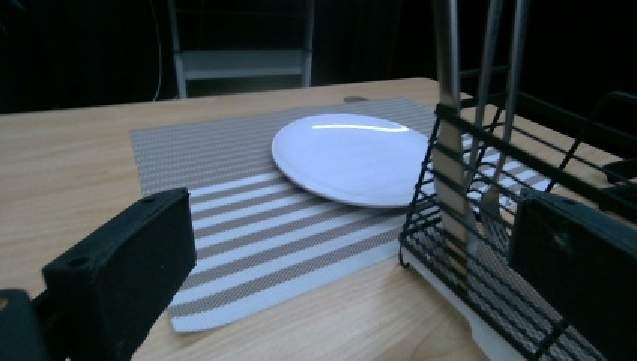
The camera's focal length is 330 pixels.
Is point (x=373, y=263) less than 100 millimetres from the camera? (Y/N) N
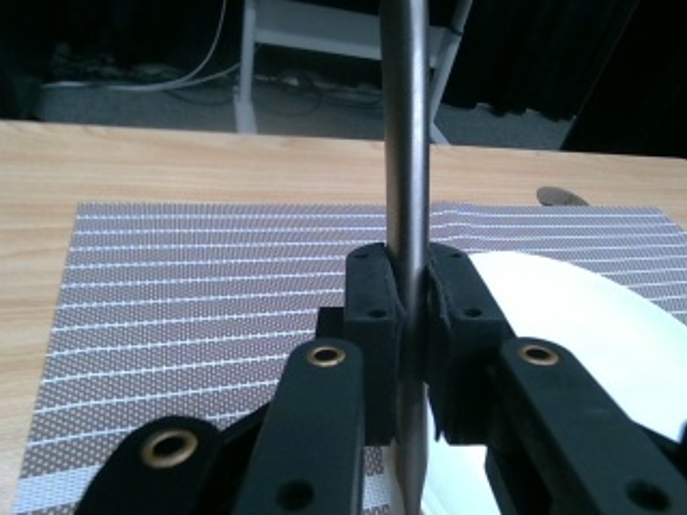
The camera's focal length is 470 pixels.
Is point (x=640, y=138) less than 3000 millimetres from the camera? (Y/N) Y
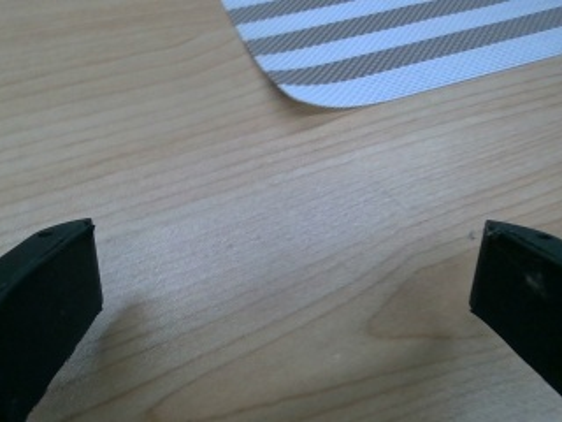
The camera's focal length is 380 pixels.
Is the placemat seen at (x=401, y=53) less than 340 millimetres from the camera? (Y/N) Y
